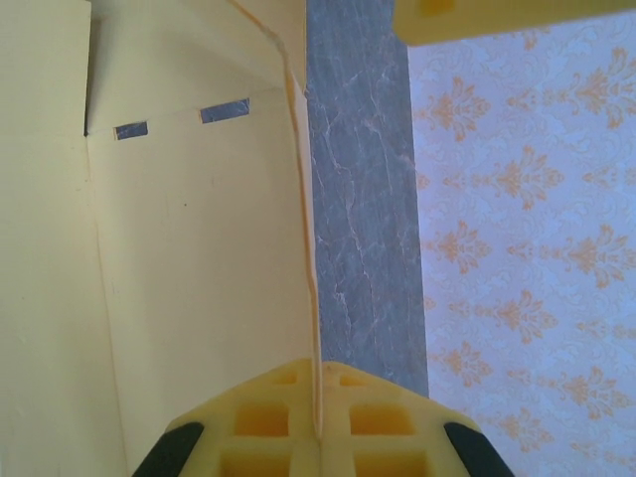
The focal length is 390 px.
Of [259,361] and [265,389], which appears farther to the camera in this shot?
[259,361]

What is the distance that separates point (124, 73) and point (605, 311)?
0.417 meters

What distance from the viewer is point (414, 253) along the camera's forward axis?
15.85 inches

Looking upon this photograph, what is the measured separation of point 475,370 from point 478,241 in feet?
0.511

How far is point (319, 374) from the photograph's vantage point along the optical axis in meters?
0.081

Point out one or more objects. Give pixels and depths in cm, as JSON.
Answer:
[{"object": "paper box", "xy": [198, 259], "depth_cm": 16.3}]

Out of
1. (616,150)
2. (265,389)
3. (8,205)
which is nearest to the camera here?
(265,389)

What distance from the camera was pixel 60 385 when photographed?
138mm

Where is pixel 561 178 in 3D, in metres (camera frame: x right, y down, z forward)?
(0.215, -0.051, 0.345)

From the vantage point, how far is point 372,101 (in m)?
0.314

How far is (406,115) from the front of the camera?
1.208 ft

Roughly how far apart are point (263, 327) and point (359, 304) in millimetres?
155

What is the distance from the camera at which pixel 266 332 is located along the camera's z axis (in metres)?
0.171

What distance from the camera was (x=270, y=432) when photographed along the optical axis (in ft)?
0.235

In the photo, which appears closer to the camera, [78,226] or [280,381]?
[280,381]

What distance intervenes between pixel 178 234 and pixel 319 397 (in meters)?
0.109

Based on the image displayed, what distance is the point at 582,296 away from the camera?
363 mm

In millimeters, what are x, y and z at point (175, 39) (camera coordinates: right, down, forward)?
(-55, -73, 144)
